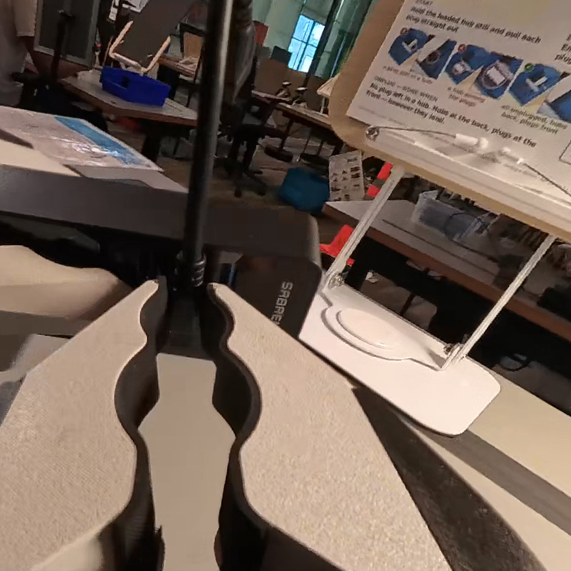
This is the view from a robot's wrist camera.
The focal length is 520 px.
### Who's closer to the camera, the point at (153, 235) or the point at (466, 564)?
point at (466, 564)

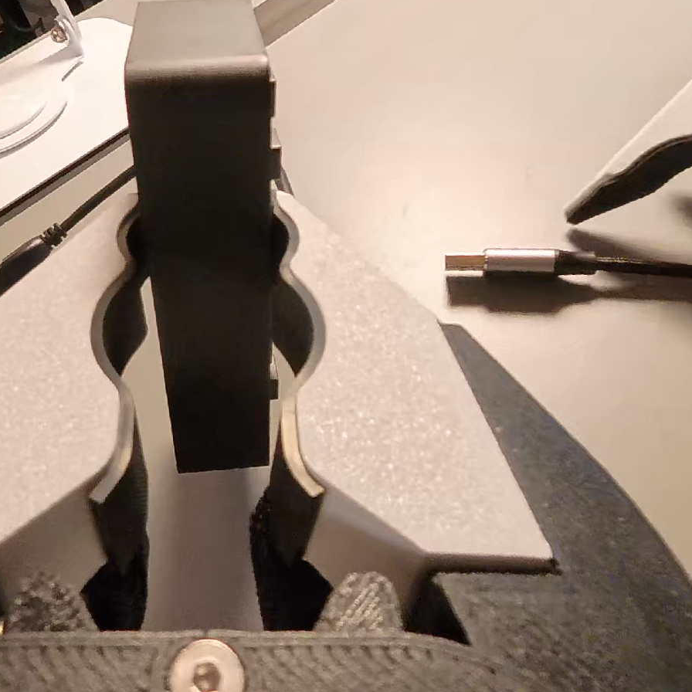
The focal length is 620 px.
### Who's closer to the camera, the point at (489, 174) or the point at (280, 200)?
point at (280, 200)

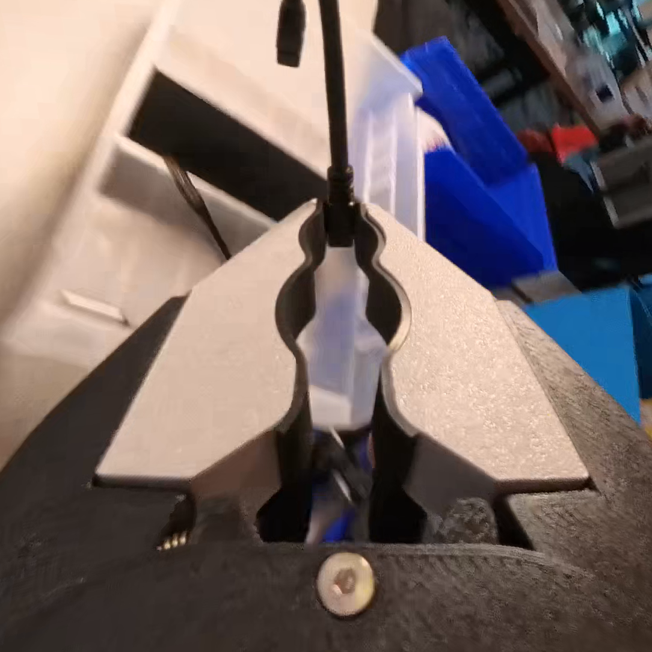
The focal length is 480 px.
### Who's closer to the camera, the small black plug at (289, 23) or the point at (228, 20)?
small black plug at (289, 23)

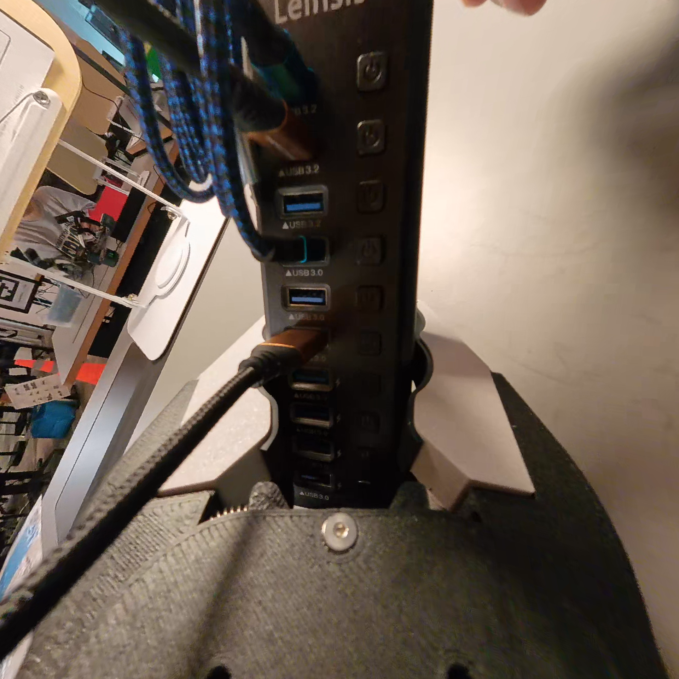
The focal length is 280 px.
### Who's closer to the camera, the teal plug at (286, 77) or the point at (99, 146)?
teal plug at (286, 77)

